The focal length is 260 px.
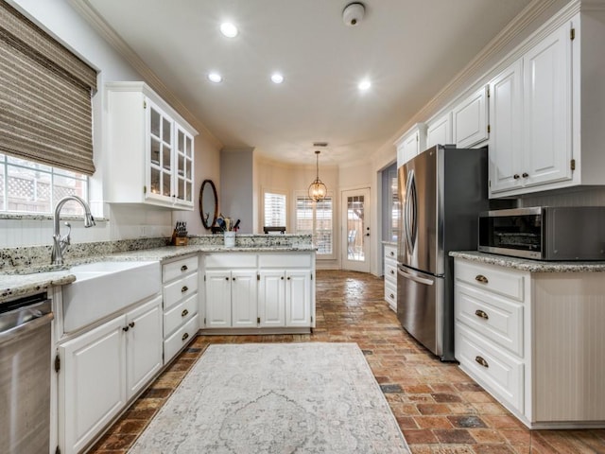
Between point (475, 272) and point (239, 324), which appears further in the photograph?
point (239, 324)

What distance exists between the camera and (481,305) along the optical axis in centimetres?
186

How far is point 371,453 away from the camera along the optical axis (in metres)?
1.32

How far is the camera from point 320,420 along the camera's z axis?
5.07ft

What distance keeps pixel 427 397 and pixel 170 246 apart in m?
2.85

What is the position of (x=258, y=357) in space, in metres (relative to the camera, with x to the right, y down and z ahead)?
(-0.38, 1.13, 2.29)

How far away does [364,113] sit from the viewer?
3822mm

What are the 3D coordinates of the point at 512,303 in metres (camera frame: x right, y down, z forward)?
(1.27, 0.46, 1.60)

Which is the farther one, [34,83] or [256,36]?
[256,36]

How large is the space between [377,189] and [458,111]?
11.7ft

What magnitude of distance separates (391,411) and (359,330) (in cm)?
126

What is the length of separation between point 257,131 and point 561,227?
13.6 feet

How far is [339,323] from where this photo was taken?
311 centimetres

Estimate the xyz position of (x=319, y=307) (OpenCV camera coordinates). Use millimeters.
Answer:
(245, 1134, 3703)

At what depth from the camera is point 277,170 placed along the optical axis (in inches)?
264

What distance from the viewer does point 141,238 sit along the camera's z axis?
2654 millimetres

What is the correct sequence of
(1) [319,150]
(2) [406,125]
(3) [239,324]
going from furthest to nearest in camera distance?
(1) [319,150] > (2) [406,125] > (3) [239,324]

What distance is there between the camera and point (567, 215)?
1524mm

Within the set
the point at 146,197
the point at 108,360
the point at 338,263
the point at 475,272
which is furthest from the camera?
the point at 338,263

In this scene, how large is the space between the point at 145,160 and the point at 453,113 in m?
2.88

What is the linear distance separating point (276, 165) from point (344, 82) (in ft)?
12.6

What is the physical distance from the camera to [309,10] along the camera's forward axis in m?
2.01

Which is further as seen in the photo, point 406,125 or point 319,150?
point 319,150
